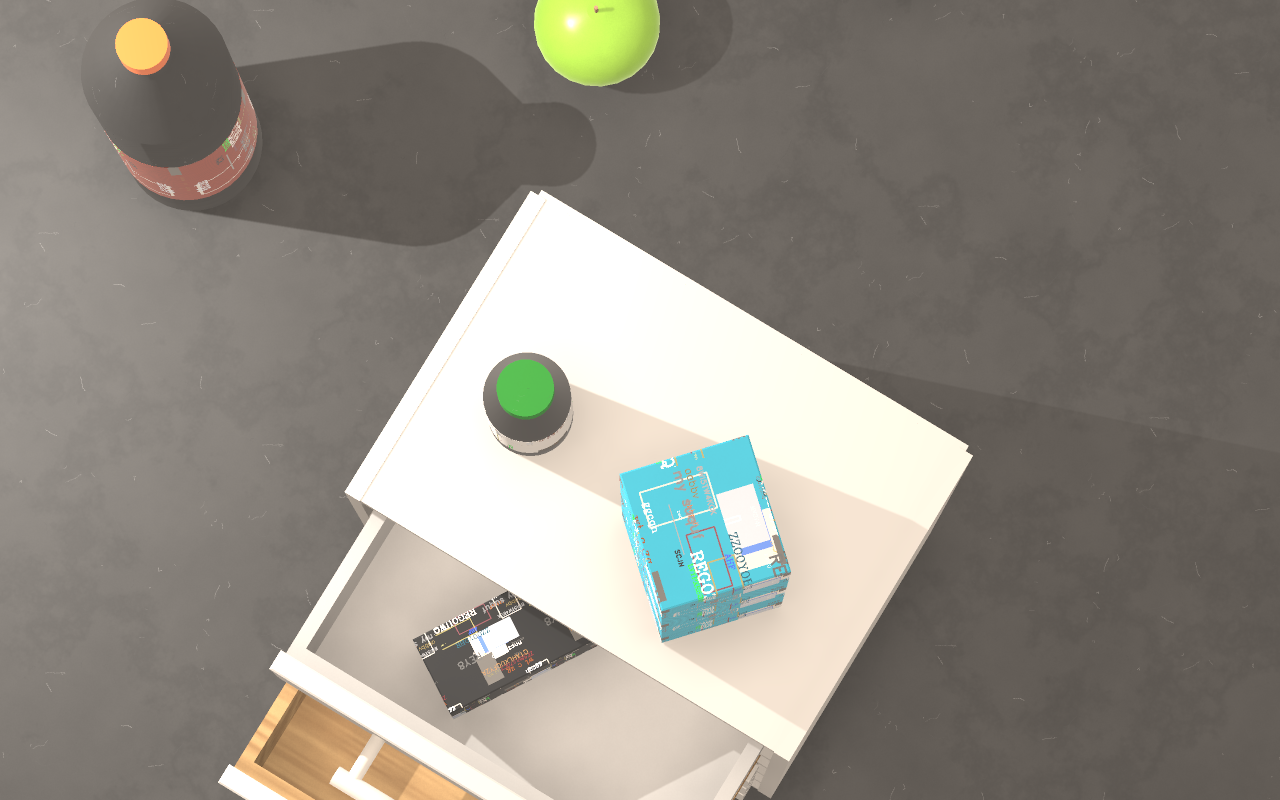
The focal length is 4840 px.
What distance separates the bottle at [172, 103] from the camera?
2.81 meters

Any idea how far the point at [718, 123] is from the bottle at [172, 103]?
0.42 meters

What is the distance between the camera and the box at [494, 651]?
2.64 meters

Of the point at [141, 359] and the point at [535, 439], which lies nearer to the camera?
The point at [535, 439]

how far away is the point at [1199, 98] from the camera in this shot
3.07 meters

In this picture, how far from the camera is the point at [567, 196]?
3.07 meters

